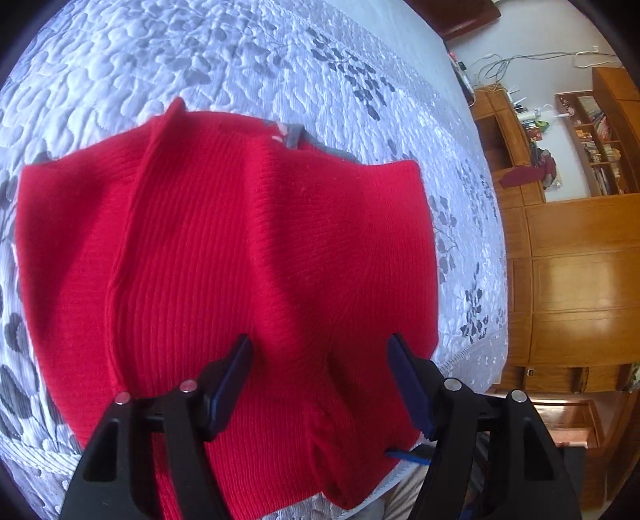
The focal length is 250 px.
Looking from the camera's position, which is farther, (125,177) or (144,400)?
(125,177)

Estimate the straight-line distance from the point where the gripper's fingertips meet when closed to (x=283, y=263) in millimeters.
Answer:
44

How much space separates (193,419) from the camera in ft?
0.199

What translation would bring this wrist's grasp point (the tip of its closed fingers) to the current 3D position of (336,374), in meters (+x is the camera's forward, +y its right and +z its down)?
(0.020, 0.011, 0.031)

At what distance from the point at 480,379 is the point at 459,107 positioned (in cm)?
86.5

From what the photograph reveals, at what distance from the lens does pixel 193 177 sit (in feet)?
0.385

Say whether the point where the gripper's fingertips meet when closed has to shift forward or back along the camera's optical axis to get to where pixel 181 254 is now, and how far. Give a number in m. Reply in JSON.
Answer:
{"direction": "back", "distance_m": 0.021}

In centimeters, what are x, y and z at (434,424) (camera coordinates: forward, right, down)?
(6.2, 3.7, 4.8)

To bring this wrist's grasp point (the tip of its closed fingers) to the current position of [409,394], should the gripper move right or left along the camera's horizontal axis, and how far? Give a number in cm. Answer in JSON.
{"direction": "right", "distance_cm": 3.6}

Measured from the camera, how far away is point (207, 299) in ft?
0.372

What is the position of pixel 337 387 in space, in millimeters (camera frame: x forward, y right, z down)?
(149, 12, 75)

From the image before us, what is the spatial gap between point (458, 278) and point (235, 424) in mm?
381

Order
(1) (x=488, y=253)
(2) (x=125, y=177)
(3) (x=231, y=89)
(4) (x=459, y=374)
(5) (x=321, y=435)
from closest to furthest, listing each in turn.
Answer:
(2) (x=125, y=177) < (5) (x=321, y=435) < (3) (x=231, y=89) < (4) (x=459, y=374) < (1) (x=488, y=253)

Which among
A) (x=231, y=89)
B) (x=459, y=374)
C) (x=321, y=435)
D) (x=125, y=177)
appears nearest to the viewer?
(x=125, y=177)

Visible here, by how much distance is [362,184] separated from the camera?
193mm

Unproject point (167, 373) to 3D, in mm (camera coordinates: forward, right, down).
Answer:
(95, -73, 48)

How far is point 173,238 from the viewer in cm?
10.8

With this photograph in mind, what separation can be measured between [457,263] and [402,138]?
221 mm

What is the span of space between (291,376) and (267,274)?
58 millimetres

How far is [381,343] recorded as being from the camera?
172 mm

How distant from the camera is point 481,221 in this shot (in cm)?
50.6

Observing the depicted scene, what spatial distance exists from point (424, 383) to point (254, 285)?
0.308 ft

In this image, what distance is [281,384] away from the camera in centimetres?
12.8

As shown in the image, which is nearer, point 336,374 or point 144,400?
point 144,400

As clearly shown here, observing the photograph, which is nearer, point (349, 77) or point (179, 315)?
point (179, 315)

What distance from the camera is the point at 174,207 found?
0.109m
